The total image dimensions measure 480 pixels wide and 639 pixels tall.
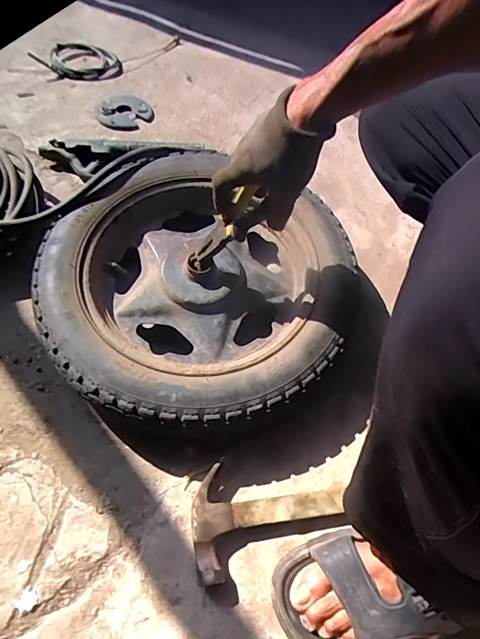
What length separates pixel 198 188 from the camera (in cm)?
66.0

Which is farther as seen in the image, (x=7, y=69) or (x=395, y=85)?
(x=7, y=69)

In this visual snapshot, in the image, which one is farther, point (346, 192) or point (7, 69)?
point (7, 69)

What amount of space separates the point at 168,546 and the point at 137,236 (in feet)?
1.38

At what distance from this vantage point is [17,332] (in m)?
0.60

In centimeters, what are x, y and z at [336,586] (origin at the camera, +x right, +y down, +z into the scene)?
(9.6, 26.4, 42.1)

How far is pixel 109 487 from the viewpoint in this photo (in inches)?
20.43

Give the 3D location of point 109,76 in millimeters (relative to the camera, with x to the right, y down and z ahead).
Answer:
(-297, -552, 968)

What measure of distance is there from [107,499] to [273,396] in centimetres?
23.6

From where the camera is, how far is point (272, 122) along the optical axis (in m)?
0.42

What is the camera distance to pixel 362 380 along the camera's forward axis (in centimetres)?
60.4

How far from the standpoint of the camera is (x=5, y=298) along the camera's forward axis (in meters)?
0.64

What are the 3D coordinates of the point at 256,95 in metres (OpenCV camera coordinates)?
(0.037, -0.503, 0.958)

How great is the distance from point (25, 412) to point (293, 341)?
1.178 feet

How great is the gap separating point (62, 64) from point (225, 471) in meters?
0.98

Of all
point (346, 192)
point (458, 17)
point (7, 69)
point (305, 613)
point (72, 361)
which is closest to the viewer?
point (458, 17)

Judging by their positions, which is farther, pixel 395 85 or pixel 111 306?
pixel 111 306

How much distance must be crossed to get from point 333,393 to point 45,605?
413 mm

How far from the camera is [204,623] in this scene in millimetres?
444

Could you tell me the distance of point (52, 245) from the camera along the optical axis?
1.896 feet

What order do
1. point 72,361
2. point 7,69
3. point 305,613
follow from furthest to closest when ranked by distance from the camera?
point 7,69 → point 72,361 → point 305,613

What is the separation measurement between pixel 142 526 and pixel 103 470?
0.08 metres

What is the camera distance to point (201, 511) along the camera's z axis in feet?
1.56
